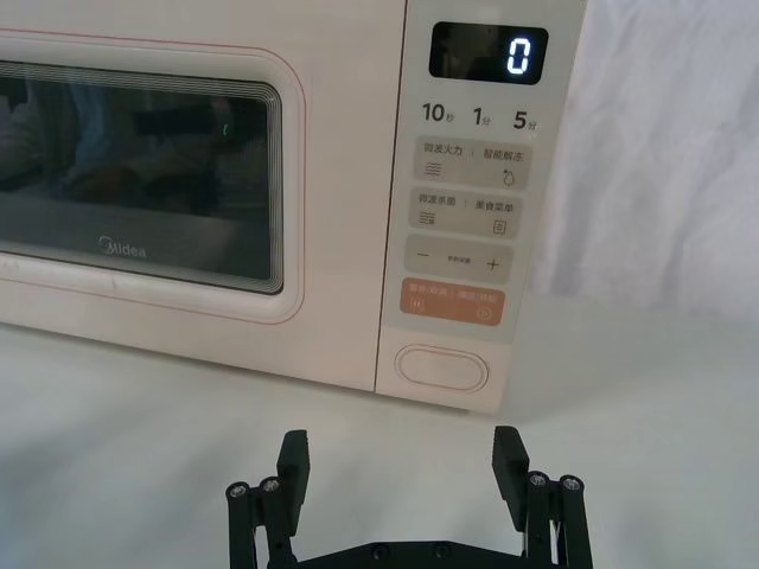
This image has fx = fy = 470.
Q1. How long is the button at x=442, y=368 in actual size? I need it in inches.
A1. 2.3 inches

